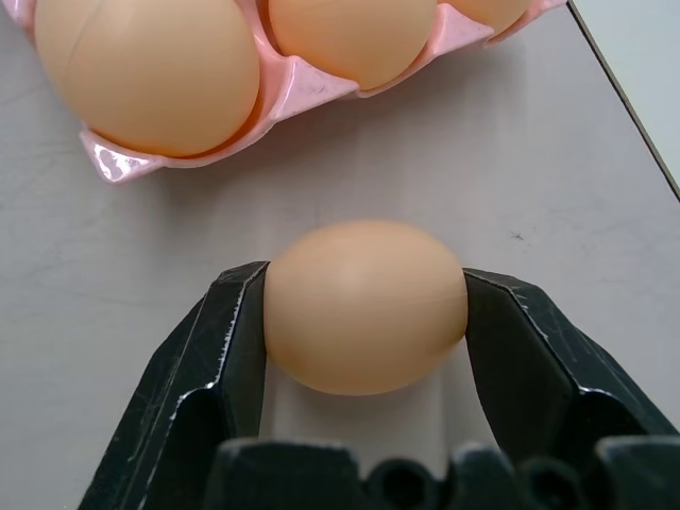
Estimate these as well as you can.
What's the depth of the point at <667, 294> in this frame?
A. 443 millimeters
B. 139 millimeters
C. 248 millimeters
B

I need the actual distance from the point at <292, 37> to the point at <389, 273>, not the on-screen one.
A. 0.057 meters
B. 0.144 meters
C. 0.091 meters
A

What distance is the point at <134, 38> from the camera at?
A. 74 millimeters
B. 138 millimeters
A

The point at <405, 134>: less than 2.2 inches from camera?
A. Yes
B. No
B

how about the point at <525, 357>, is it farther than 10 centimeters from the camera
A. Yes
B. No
B

